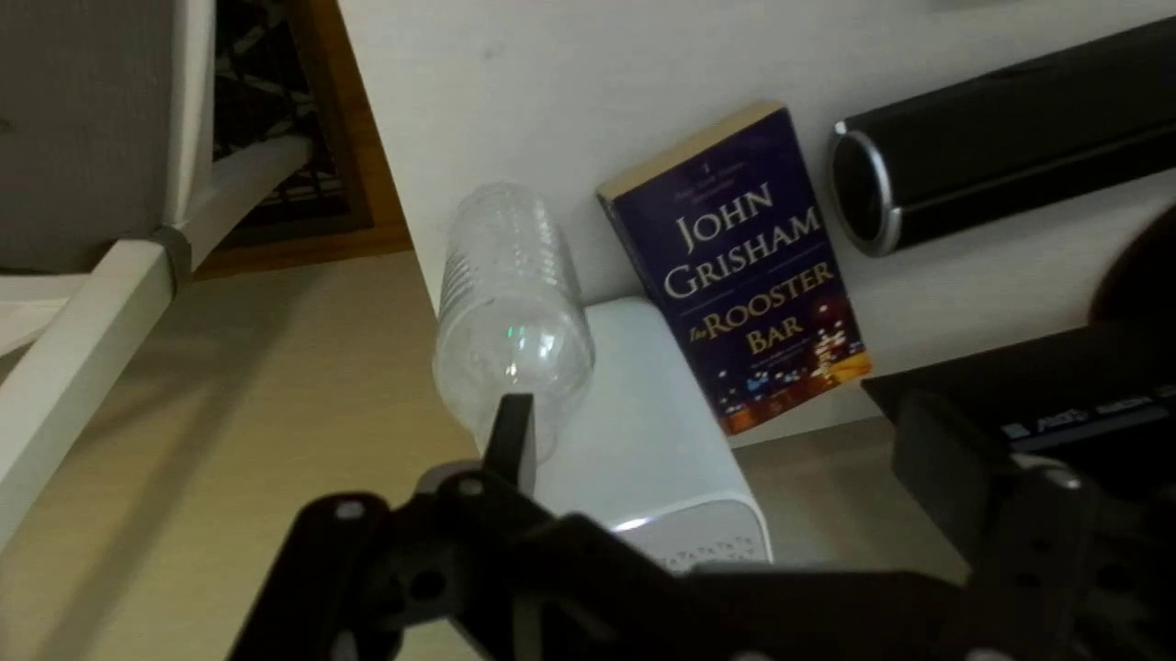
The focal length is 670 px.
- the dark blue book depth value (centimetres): 37.1
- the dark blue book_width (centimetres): 10.4
